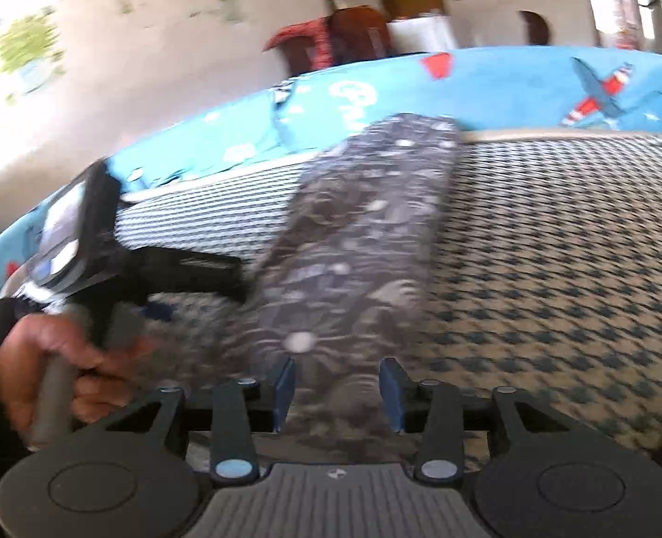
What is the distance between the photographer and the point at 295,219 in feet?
1.121

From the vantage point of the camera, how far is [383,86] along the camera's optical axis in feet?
1.912

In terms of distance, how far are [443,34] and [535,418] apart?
2130 mm

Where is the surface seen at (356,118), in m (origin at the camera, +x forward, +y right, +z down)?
(0.624, 0.047, -0.288)

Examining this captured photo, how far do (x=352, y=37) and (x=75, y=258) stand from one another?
1717 millimetres

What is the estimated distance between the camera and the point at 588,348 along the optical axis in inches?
6.92

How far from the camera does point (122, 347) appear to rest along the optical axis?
0.207 meters

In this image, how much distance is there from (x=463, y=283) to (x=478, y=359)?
77 mm

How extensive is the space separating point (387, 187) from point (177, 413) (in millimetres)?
315

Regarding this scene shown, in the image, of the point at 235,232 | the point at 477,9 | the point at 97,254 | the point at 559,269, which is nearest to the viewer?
the point at 97,254

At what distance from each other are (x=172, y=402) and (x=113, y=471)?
0.030 meters

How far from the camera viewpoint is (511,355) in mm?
198

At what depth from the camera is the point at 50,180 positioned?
110.1cm

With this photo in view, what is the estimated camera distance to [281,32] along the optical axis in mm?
1506

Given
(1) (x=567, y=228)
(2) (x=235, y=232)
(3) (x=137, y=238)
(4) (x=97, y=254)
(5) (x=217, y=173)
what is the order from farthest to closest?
1. (5) (x=217, y=173)
2. (3) (x=137, y=238)
3. (2) (x=235, y=232)
4. (1) (x=567, y=228)
5. (4) (x=97, y=254)

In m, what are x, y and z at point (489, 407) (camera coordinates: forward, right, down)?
(0.080, 0.041, 0.036)

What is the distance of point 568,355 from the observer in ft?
0.589

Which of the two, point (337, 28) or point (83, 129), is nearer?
point (83, 129)

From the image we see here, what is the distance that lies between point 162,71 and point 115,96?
283 mm

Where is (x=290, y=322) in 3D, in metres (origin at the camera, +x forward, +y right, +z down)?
(0.230, -0.027, 0.036)

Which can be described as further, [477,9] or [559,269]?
[477,9]

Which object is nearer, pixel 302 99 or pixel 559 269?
pixel 559 269

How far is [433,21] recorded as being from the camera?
61.39 inches
